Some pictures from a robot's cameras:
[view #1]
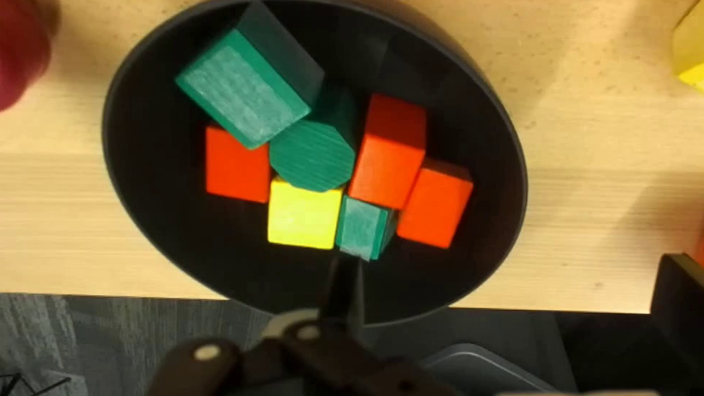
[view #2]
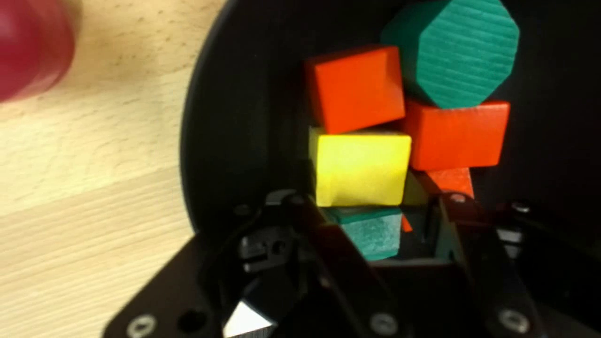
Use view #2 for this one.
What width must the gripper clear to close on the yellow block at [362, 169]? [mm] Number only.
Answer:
38
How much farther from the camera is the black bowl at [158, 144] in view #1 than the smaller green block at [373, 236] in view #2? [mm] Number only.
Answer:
83
